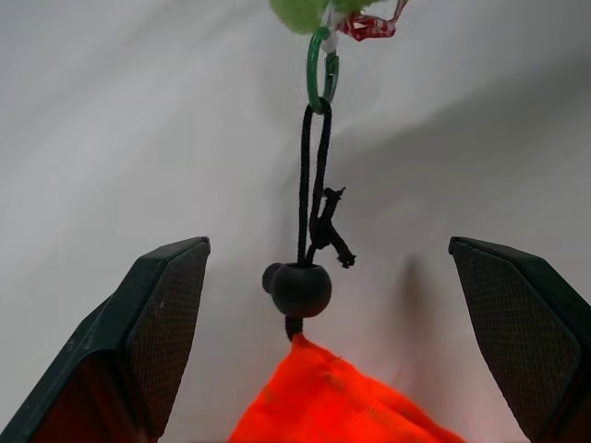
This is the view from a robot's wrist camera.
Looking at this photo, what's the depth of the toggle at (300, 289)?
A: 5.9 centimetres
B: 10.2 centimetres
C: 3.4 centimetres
B

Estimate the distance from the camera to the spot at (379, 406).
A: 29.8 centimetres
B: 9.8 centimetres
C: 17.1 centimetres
B

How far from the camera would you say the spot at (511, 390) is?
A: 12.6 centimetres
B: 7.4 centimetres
B

